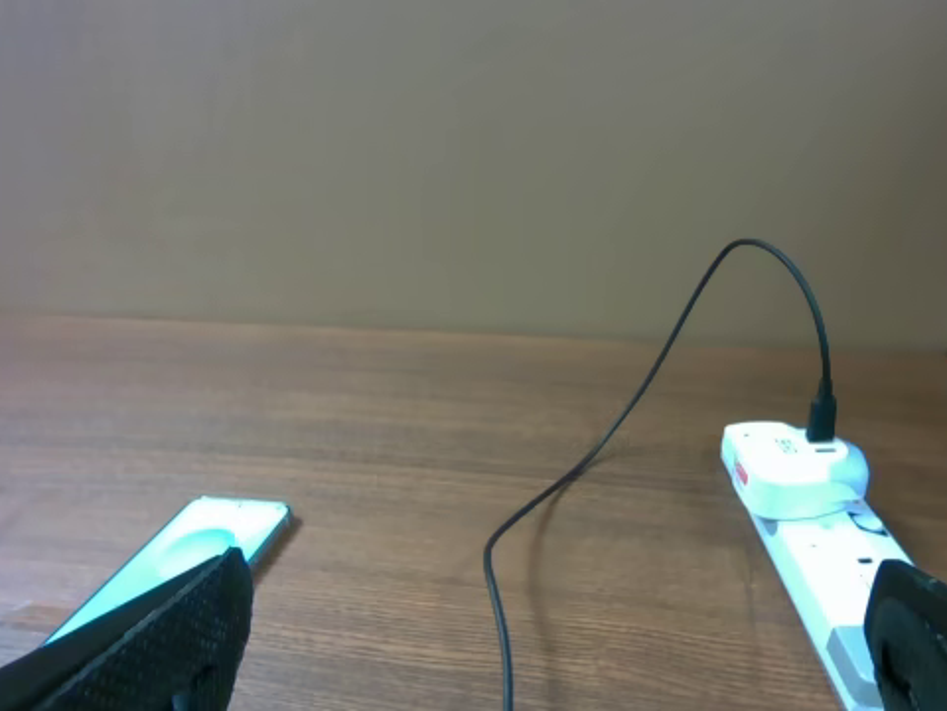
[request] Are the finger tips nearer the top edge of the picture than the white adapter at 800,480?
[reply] No.
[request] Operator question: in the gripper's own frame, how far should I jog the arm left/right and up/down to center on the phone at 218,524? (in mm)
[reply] Go 203 millimetres to the left and 175 millimetres down.
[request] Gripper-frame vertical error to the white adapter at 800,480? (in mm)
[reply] It's 135 millimetres down.
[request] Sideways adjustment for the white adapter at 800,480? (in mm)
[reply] It's 129 millimetres to the right.
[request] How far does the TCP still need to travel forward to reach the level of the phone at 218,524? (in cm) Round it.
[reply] Looks like 22 centimetres.
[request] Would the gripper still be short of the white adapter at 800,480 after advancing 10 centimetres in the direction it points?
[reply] Yes.
